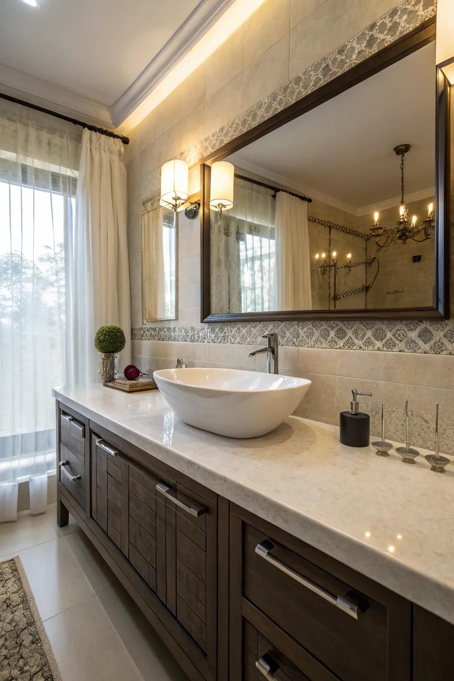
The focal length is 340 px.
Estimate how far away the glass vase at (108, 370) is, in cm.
206.1
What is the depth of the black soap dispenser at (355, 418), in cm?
95.1
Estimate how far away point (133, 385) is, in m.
1.844
